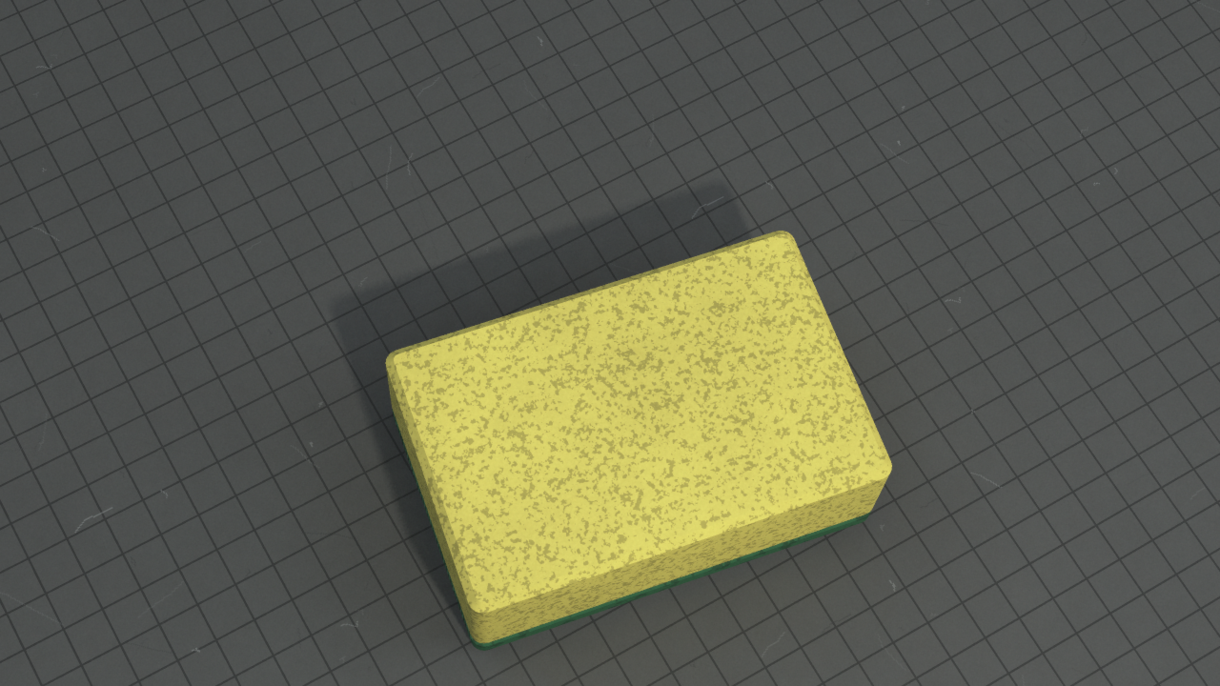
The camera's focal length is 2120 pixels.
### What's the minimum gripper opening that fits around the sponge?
7.6 cm

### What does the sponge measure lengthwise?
10.8 cm

